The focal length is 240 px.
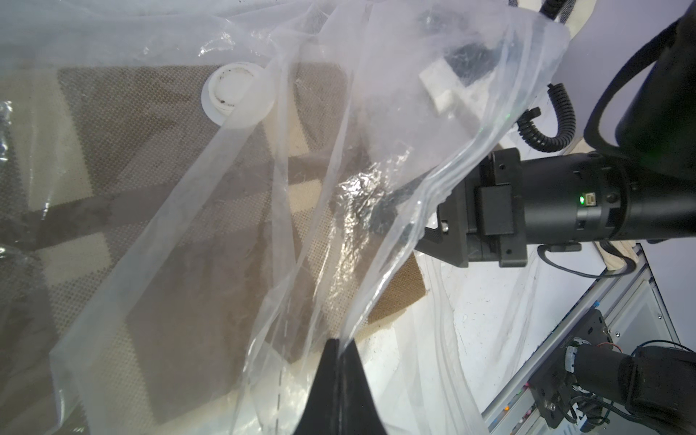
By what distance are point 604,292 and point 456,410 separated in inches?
14.71

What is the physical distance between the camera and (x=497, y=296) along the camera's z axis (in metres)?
0.356

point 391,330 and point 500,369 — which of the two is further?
point 500,369

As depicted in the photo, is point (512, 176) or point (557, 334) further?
point (557, 334)

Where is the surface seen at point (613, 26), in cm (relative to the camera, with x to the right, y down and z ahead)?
(49.1, -32.0, 44.2)

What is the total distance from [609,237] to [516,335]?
0.877ft

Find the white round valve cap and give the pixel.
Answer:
(236,90)

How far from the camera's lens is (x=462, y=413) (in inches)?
12.15

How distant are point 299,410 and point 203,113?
25.8 centimetres

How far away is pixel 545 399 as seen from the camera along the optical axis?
351 millimetres

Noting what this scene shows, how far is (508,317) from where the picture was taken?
0.359 metres

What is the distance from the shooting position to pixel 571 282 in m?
0.418

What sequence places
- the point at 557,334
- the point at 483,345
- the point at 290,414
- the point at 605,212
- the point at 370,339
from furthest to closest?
the point at 557,334 > the point at 483,345 > the point at 370,339 > the point at 290,414 > the point at 605,212

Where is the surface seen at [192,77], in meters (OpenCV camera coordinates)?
(-0.141, -0.119, 0.226)

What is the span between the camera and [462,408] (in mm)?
310

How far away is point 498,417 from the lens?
32.8 cm

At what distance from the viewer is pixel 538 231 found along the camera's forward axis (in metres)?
0.163

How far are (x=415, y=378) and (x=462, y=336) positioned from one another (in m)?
0.087
